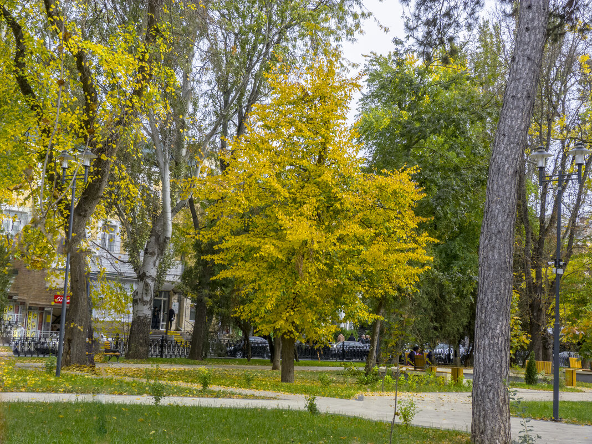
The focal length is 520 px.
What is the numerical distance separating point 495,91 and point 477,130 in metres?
1.92

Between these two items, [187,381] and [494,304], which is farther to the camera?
[187,381]

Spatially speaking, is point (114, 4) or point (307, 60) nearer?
point (114, 4)

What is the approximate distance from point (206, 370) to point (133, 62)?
27.0 ft

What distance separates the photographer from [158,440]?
5902 mm

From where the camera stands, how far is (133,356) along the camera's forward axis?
22.1m

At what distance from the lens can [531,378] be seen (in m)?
19.2

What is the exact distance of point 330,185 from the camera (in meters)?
14.3

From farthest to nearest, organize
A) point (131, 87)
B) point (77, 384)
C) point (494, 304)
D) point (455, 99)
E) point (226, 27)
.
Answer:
point (455, 99)
point (226, 27)
point (131, 87)
point (77, 384)
point (494, 304)

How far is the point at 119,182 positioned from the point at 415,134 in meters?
12.7

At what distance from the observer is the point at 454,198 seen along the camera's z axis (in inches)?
862

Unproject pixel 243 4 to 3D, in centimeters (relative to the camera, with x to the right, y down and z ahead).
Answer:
(-213, -885, 2106)

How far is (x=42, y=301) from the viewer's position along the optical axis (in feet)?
16.1

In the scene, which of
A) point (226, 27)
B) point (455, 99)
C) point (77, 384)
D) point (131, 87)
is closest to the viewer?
point (77, 384)

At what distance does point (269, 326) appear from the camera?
14750 mm

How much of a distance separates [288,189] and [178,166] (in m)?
9.26

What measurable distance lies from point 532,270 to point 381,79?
1107cm

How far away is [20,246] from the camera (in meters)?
2.59

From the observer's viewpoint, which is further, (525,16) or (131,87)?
(131,87)

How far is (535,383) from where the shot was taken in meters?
19.3

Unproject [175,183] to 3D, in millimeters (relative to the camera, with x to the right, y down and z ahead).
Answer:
(-5528, -1754, 23781)

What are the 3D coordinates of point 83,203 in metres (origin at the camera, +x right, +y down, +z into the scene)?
(-6.18, -0.55, 15.12)

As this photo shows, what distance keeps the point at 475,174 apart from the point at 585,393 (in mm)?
9310
